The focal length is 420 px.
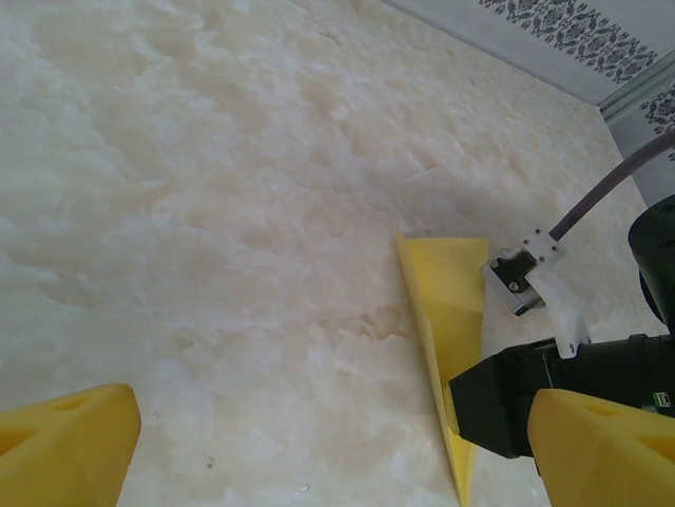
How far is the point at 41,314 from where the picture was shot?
0.212m

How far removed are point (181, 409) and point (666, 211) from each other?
0.845 feet

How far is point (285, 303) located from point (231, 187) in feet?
0.306

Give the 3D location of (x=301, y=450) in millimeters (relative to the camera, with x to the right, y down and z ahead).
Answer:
(-18, 116, 248)

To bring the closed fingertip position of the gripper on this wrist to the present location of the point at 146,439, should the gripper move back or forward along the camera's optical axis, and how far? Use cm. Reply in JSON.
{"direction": "forward", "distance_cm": 11.7}

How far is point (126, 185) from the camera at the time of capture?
262 mm

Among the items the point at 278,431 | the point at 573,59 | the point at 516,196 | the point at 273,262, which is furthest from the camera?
the point at 573,59

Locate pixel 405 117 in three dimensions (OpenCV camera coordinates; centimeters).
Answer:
(8.1, -15.0, 44.6)

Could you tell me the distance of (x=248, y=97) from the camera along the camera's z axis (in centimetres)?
34.5

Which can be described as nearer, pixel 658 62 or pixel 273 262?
pixel 273 262

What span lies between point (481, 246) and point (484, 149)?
0.226m

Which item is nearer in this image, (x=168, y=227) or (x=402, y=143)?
(x=168, y=227)

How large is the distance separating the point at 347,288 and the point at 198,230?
115 mm

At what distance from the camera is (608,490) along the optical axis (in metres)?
0.070

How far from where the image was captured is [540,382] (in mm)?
222

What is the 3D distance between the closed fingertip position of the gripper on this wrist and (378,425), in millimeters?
204

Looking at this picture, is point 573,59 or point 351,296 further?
point 573,59

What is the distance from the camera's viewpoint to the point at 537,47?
2.229 feet

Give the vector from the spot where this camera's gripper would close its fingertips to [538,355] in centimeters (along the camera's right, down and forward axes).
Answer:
(11.2, 1.9, 12.9)

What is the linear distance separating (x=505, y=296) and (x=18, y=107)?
32.3 cm

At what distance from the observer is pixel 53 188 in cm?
24.0

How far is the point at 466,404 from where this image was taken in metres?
0.265

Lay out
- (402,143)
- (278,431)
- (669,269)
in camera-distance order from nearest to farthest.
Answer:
(669,269), (278,431), (402,143)

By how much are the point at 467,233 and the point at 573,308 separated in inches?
7.09

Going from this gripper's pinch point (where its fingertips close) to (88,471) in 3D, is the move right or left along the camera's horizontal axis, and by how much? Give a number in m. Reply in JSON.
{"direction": "left", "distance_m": 0.047}

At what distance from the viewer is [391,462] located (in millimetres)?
273

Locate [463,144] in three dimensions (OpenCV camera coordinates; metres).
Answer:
(0.155, -0.131, 0.481)
